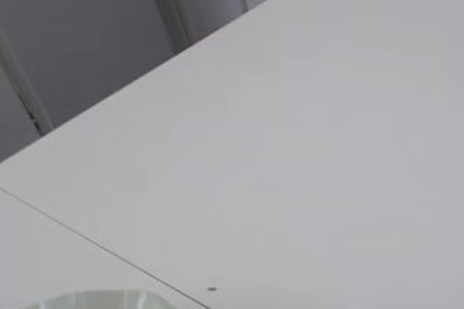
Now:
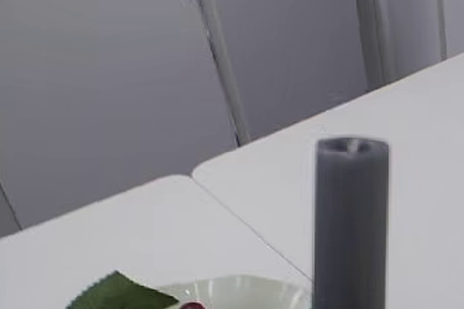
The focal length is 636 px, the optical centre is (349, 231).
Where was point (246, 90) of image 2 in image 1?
[32, 65]
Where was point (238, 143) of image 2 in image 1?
[38, 129]
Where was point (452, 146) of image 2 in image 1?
[271, 107]
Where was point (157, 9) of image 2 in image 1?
out of view
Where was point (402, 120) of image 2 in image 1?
[214, 85]
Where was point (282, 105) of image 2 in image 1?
[78, 76]
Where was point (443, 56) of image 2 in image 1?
[243, 4]
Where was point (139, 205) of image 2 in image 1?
out of view
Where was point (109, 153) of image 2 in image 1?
out of view
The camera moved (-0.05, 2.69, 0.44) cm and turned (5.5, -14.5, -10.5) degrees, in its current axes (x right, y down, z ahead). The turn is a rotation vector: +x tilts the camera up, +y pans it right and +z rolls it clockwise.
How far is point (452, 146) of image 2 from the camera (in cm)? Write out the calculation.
Same point in image 1: (271, 107)
Lens distortion: small
Without the rotation = (271, 107) rotated by (-5.5, 14.5, 10.5) degrees = (450, 172)
Parallax in y = 172 - 146 = 26 px
Pixels from centre = 172 - 231 = -59 px
Depth = (focal length * move down - pixels from centre * move ahead) / parallax = (636 * 2.69 - (-59) * 0.44) / 26 = (1710.84 - (-25.96)) / 26 = 1736.8 / 26 = 66.8 cm
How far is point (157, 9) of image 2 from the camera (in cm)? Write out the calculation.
Same point in image 1: out of view, so can't triangulate
Depth by eye ≈ 102.4 cm
